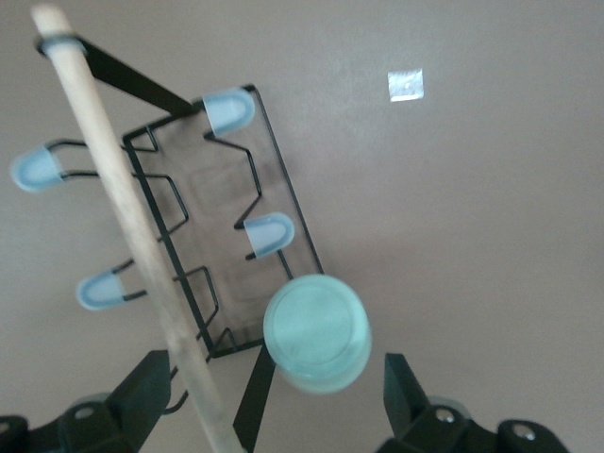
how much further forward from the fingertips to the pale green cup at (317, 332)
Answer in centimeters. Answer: About 5.7 cm, forward only.
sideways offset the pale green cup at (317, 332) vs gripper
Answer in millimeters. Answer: 19 mm to the right, approximately.
